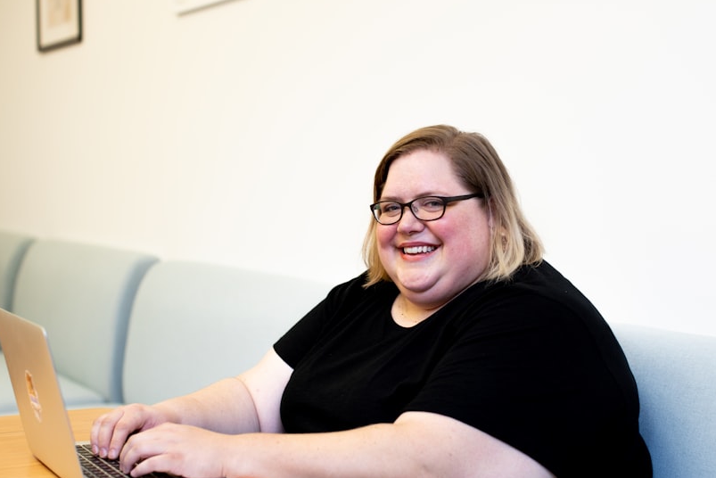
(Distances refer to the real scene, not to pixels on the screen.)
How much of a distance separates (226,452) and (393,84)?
3.76 ft

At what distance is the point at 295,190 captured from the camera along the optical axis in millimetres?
2423

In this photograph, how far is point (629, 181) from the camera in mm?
1580

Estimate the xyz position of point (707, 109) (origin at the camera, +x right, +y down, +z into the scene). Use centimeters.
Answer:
(58, -21, 146)

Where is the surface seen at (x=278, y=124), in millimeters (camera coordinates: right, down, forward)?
(-219, -317, 2488)

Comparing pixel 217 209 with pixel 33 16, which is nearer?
pixel 217 209

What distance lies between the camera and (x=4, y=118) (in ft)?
13.9

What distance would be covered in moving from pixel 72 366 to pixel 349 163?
1.33 m

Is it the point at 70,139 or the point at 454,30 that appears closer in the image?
the point at 454,30

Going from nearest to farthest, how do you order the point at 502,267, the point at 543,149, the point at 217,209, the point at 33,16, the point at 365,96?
the point at 502,267
the point at 543,149
the point at 365,96
the point at 217,209
the point at 33,16

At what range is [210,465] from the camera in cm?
117

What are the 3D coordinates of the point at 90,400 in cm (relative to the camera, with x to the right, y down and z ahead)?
(-80, 49, 271)

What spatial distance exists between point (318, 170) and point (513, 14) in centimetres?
74

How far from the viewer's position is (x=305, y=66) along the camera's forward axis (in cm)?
239

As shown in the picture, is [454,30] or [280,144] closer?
[454,30]

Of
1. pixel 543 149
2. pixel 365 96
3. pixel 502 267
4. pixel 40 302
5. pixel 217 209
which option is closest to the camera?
pixel 502 267

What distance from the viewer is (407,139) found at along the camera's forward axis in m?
1.52

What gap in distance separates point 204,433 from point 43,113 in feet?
9.79

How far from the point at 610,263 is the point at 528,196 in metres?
0.23

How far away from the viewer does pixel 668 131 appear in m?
1.52

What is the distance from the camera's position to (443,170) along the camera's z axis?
4.80ft

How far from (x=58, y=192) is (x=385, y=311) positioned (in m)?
2.56

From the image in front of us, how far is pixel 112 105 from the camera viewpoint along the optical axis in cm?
333
